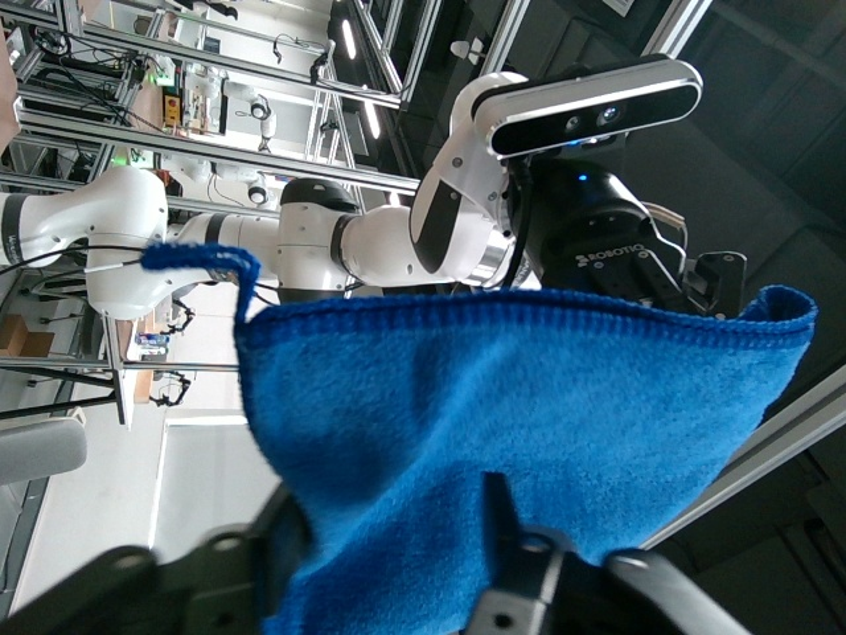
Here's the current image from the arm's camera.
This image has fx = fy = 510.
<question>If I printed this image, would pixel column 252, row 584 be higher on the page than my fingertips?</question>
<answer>no</answer>
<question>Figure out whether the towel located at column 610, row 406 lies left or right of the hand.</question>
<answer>right</answer>
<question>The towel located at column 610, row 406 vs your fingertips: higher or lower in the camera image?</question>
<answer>higher</answer>
